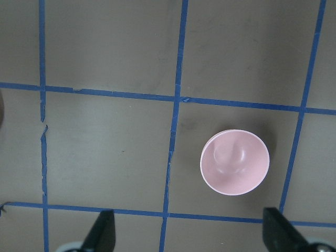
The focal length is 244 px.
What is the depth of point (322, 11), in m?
0.414
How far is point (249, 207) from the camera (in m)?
0.497
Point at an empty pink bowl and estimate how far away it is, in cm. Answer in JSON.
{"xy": [234, 162], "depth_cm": 46.8}
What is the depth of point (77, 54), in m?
0.426
